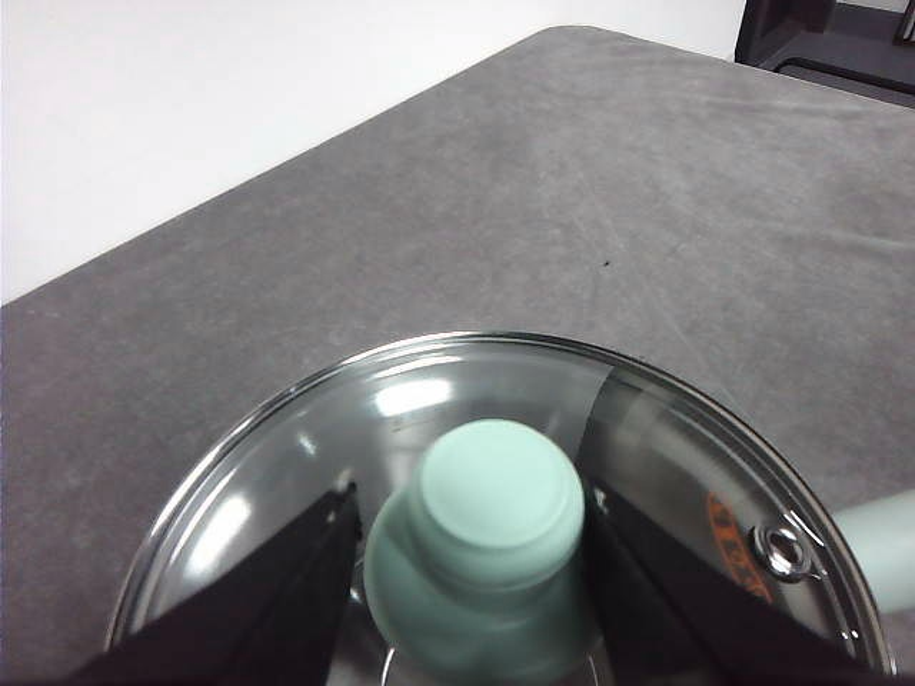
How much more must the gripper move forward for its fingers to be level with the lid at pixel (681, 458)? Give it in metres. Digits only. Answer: 0.04
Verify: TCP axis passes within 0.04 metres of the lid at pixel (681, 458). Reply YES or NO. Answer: NO
